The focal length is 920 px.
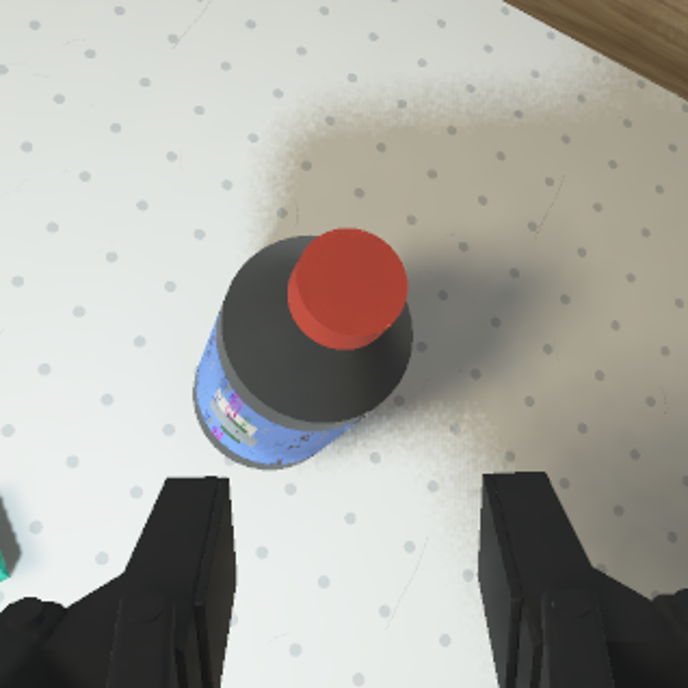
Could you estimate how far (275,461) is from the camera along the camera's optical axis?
336 mm

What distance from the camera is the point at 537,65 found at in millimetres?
440

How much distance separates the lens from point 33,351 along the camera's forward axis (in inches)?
13.62

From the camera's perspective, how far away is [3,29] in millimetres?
378

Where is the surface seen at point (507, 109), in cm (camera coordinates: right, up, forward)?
(7.7, 11.0, 42.9)

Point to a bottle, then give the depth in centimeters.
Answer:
(303, 347), 25.2 centimeters

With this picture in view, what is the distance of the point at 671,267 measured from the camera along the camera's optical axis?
1.399ft

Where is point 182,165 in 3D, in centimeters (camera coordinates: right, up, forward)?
(-6.7, 7.4, 38.1)

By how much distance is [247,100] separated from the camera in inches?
15.63

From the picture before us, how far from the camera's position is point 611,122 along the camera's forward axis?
1.449 ft

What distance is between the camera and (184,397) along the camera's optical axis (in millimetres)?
355
